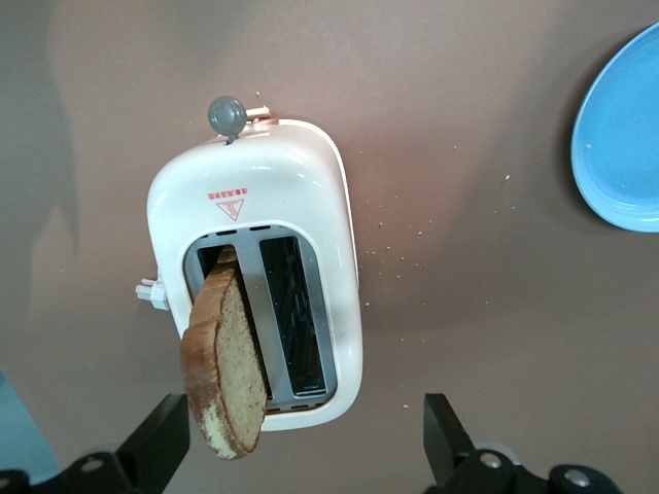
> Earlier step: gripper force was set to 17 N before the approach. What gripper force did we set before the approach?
17 N
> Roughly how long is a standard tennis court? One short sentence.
A standard tennis court is about 23.8 m long.
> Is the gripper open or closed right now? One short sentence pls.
The gripper is open.
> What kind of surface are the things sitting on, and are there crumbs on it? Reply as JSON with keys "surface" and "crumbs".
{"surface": "plain greyish-brown flat surface", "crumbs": true}
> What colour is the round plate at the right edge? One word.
Blue
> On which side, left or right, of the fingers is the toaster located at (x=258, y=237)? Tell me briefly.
My answer: left.
